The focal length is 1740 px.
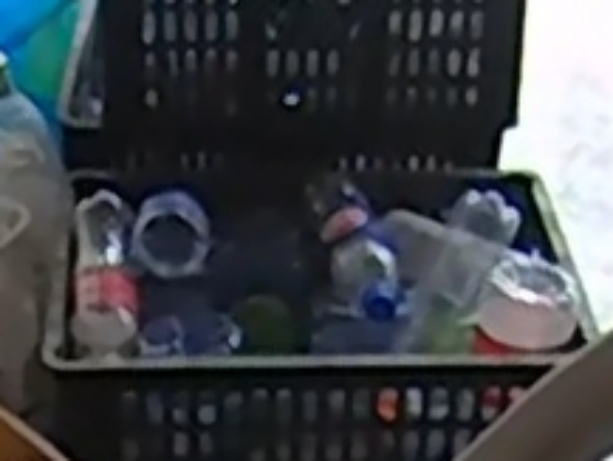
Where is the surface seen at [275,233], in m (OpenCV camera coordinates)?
(-0.032, 0.003, 1.762)

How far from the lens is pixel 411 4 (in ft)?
5.764

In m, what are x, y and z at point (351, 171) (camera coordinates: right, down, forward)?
(0.047, -0.061, 1.803)

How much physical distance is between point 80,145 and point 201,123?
17.3cm

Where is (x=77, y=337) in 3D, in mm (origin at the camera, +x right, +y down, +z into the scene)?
(-206, 97, 1562)

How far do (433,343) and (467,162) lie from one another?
323 mm

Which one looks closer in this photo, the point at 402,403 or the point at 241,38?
the point at 402,403

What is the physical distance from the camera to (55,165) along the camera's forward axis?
1.835 m

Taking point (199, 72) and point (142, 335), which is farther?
point (199, 72)

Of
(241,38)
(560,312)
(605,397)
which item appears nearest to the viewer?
(605,397)

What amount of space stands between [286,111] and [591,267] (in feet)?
1.968

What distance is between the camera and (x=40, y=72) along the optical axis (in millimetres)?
2191

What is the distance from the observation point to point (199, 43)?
174.9cm

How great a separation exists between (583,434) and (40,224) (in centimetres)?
98.4

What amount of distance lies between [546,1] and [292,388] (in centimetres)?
145.0

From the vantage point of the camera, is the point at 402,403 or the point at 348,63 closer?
the point at 402,403

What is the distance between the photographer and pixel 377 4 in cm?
175.0

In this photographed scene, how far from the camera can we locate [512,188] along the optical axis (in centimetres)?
179.4

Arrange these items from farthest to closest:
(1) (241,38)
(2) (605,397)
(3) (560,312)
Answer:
(1) (241,38) → (3) (560,312) → (2) (605,397)

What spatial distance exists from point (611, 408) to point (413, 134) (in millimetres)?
976

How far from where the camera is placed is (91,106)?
6.121 feet

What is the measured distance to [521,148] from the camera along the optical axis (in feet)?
7.888

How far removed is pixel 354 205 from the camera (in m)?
1.710
